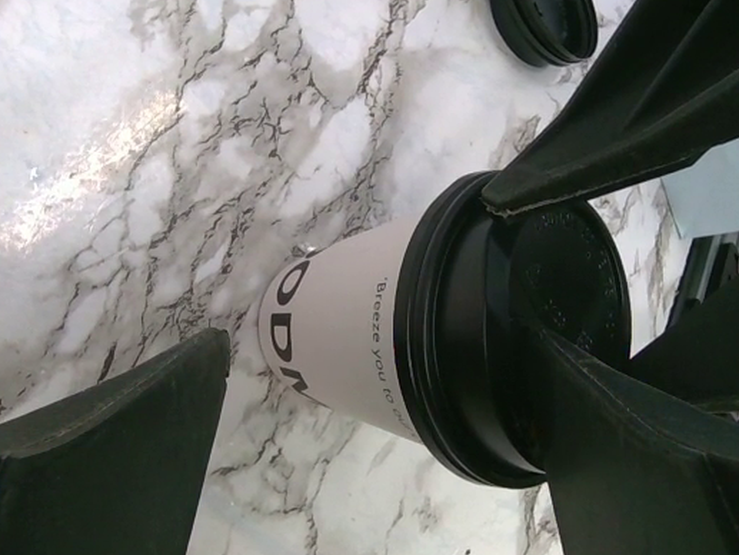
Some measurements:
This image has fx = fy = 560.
Distance from the claw tips to the black lid located at (543, 13) is estimated at 30.7 centimetres.
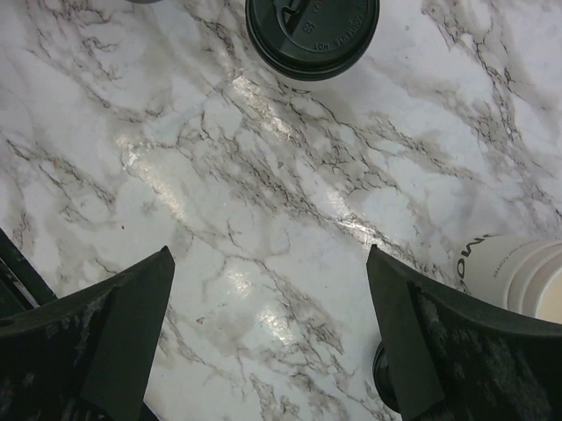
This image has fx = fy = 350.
Distance from the claw tips to the lid located at (311, 39) is estimated at 15.3 centimetres.
